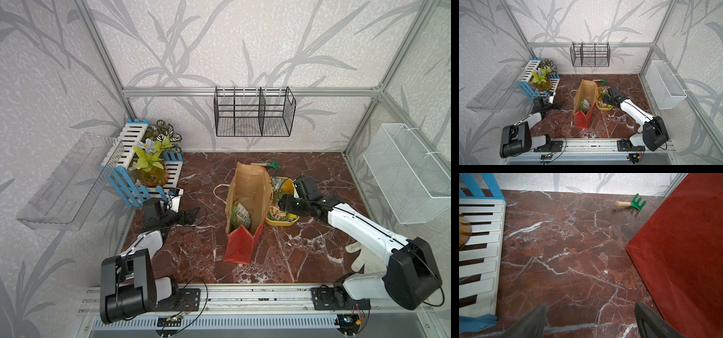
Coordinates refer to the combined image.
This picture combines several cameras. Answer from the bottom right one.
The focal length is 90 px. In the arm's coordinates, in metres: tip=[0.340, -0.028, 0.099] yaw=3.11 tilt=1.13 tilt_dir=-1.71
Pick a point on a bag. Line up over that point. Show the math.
Bag: at (680, 258)
Where the gripper would land: (579, 316)
Offset right in the image ≈ 0.164 m
Offset up in the image ≈ 0.076 m
Image right, in the arm's axes = (cos(yaw), sin(yaw)) = (cos(3.11), sin(3.11)) = (-1.000, 0.032)
Image up, in the arm's axes = (-sin(yaw), cos(yaw)) = (-0.032, -1.000)
Move = offset right · image right + offset up · image up = 0.164 · (-1.000, 0.032) + 0.076 · (-0.032, -1.000) = (-0.166, -0.071) m
Target = tip + move = (0.340, -0.028) + (-0.166, -0.071) = (0.174, -0.099) m
Distance to move = √((-0.166)² + (-0.071)²) = 0.181 m
Already lined up (within 0.02 m)? 0.181 ≥ 0.02, so no
